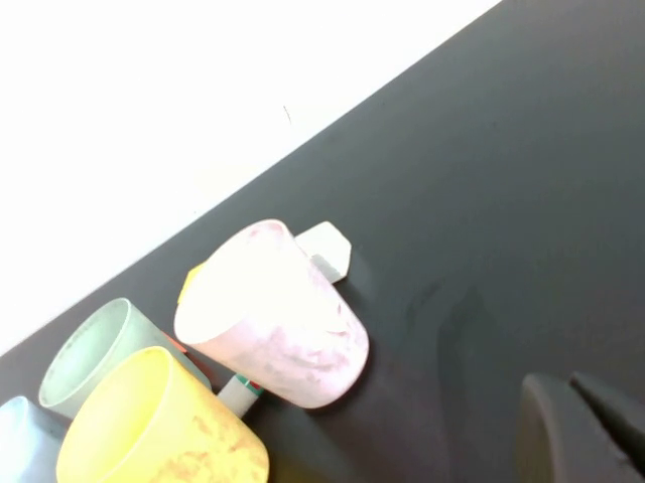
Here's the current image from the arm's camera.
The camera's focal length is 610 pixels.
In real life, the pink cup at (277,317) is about 90 mm long.
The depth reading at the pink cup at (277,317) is 243 mm.
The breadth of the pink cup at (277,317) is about 59 mm.
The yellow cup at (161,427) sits 227 mm from the camera.
